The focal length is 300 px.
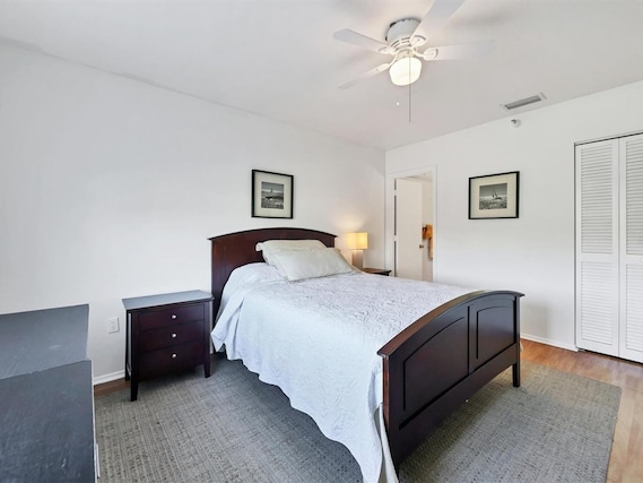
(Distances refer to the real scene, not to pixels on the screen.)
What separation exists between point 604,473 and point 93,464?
2199 mm

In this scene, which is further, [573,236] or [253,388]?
[573,236]

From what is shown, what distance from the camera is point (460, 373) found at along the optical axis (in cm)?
179

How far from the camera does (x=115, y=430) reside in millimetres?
1811

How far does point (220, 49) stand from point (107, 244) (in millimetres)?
1727

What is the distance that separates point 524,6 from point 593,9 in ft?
1.43

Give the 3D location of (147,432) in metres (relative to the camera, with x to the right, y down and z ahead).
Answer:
(-1.05, 1.16, 1.80)

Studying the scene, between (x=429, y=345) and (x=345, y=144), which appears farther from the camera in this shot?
(x=345, y=144)

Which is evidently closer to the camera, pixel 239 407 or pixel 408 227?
pixel 239 407

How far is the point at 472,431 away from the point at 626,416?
3.49 ft

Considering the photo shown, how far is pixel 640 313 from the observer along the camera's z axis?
268cm

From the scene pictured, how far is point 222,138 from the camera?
2.98 metres

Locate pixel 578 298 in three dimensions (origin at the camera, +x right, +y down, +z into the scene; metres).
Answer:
(2.55, 0.56, 3.01)

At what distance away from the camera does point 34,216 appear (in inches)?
82.5

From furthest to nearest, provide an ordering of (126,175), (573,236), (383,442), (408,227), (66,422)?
(408,227) → (573,236) → (126,175) → (383,442) → (66,422)

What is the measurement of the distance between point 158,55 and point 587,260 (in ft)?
13.6

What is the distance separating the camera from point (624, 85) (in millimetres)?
2687

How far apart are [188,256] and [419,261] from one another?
376cm

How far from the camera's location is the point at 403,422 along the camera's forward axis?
4.57ft

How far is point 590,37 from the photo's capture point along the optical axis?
2.03m

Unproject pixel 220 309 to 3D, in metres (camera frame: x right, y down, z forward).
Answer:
(-0.96, 0.65, 2.85)

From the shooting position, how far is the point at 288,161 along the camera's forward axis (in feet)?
11.5

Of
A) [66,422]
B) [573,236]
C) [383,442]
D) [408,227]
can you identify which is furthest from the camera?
[408,227]
